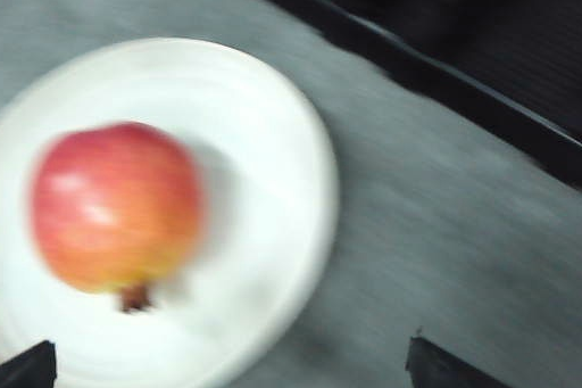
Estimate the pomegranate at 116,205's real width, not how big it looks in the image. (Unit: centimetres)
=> 7.1 centimetres
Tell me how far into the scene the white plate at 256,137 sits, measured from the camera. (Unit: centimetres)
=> 26.9 centimetres
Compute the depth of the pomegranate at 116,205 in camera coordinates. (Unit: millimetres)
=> 196 millimetres
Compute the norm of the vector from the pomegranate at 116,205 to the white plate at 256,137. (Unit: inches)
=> 3.9 inches
